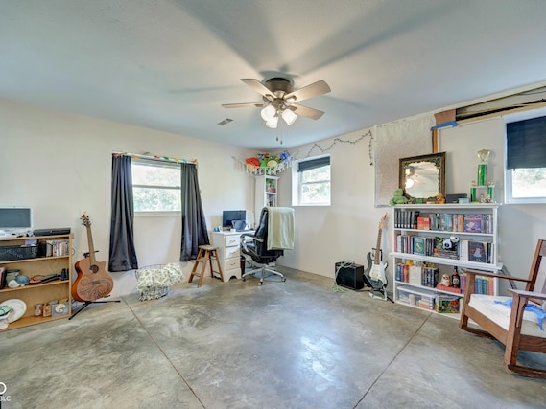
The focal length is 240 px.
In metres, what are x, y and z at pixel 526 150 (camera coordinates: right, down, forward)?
(2.72, -0.58, 2.54)

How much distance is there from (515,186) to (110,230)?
16.7ft

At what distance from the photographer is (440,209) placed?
9.88 feet

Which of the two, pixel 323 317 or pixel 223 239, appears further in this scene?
pixel 223 239

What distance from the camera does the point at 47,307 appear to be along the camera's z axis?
106 inches

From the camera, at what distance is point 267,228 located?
12.3ft

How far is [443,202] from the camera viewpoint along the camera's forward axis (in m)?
2.80

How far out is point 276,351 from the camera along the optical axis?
203cm

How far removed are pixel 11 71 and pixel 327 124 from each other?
3.47 meters

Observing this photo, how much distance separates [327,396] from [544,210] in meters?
2.74

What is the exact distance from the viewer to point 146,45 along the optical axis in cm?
181

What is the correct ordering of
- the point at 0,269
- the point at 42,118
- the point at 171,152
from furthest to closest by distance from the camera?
the point at 171,152
the point at 42,118
the point at 0,269

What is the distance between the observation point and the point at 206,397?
1.54 meters

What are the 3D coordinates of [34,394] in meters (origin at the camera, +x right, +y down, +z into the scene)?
(-1.58, 1.25, 1.57)

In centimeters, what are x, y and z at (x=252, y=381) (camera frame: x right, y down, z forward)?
(-14, 126, 168)

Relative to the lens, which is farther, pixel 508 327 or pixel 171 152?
pixel 171 152

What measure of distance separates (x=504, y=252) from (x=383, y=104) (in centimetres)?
212

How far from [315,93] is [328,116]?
3.89 ft

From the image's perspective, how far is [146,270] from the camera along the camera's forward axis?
132 inches

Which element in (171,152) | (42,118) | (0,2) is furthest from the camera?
(171,152)

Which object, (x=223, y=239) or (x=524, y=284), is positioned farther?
(x=223, y=239)

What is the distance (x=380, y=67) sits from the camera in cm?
208

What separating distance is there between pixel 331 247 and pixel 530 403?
2834 millimetres
